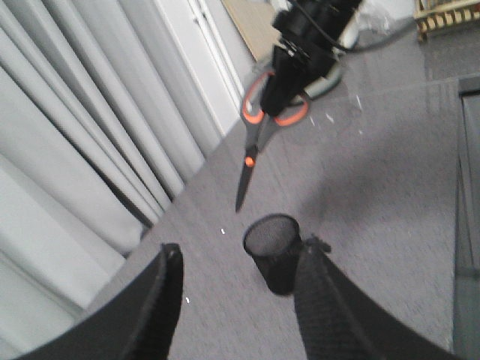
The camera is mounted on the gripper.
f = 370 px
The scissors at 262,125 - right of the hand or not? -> yes
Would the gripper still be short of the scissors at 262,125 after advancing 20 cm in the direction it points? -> yes
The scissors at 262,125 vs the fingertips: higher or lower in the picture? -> higher
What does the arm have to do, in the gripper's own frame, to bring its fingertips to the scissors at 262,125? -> 3.2 cm right / 3.9 cm down / 33.6 cm forward
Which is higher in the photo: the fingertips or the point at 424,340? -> the fingertips
